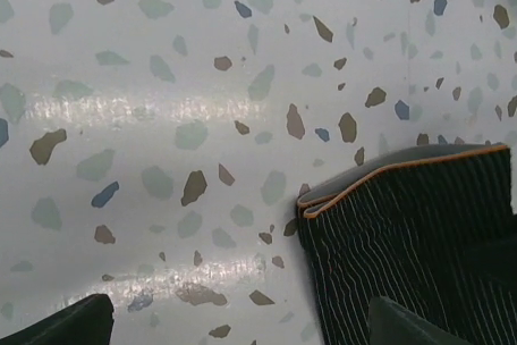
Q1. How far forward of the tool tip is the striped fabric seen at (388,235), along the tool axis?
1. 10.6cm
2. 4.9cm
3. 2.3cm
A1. 1

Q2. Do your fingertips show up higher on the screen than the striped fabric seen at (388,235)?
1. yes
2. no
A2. 2

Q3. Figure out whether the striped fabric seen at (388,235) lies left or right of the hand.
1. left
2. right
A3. 2

